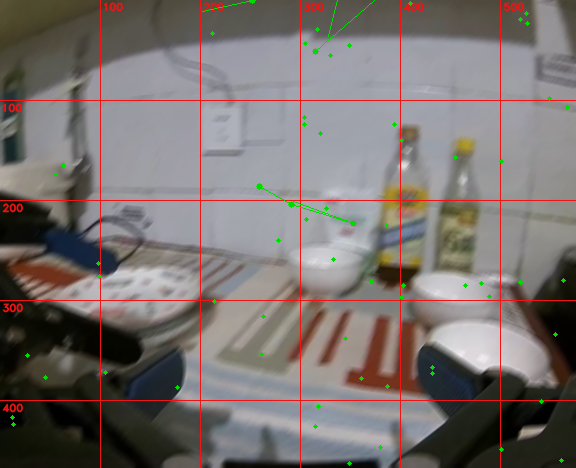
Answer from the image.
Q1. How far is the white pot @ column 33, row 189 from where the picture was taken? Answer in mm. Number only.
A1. 730

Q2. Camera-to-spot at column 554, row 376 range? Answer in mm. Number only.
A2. 349

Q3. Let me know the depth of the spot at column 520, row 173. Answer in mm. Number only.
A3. 604

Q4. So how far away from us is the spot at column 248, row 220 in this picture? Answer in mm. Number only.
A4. 784

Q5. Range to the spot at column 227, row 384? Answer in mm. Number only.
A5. 366

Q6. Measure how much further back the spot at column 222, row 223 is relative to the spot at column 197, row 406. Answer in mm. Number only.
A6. 470

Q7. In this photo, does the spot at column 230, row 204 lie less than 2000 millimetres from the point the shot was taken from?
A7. yes

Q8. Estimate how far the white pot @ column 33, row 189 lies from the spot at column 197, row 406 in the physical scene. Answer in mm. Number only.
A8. 666

